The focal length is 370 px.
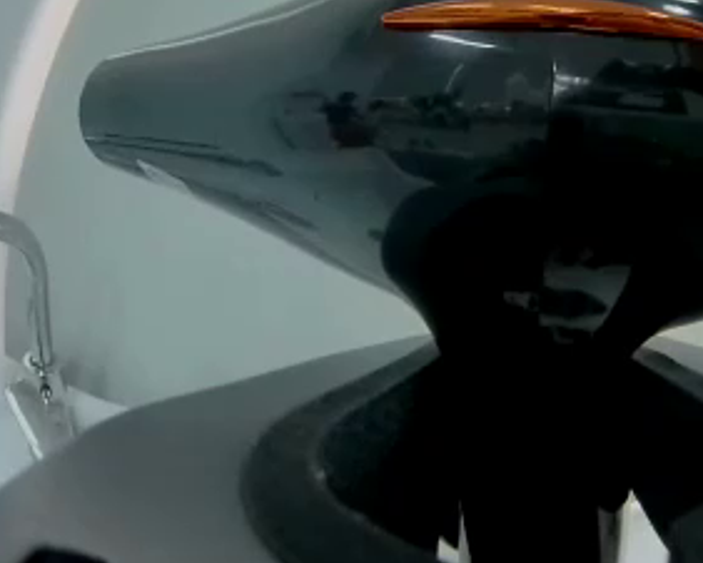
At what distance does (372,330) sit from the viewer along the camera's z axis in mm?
602

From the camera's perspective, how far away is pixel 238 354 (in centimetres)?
60.4

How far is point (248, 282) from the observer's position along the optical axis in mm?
574

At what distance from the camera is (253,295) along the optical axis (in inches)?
22.80

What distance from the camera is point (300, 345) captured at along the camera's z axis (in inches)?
23.76

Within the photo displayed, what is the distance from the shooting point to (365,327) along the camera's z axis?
0.60 meters

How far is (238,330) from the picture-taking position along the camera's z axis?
23.36 inches

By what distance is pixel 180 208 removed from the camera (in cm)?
54.4

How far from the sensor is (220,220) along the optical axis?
1.804ft
